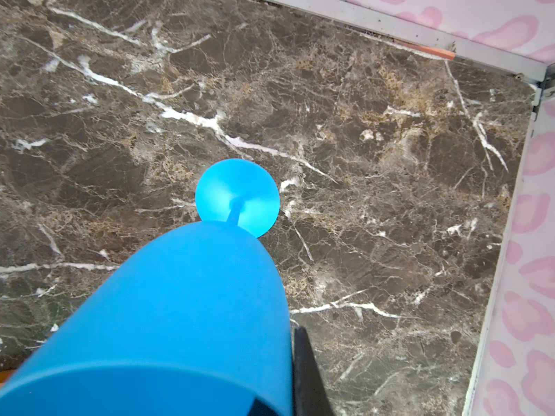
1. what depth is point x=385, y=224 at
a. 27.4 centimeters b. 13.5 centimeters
a. 27.4 centimeters
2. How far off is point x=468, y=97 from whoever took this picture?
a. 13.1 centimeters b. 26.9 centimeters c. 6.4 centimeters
b. 26.9 centimeters
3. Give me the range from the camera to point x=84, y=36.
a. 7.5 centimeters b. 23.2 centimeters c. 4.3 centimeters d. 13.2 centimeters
b. 23.2 centimeters
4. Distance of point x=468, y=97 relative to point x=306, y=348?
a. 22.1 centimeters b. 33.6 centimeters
b. 33.6 centimeters
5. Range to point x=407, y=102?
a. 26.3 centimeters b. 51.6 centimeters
a. 26.3 centimeters
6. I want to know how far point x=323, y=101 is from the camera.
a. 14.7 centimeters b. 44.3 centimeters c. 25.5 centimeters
c. 25.5 centimeters
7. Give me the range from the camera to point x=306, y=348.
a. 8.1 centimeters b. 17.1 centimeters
a. 8.1 centimeters
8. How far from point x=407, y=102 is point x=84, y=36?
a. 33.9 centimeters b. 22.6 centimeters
a. 33.9 centimeters
